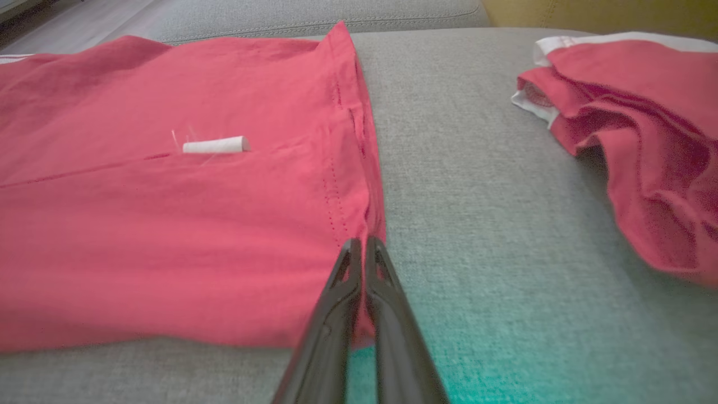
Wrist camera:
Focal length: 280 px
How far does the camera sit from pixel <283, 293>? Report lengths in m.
0.094 metres
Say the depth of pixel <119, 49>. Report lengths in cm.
19.3 centimetres
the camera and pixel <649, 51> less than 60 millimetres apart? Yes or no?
no
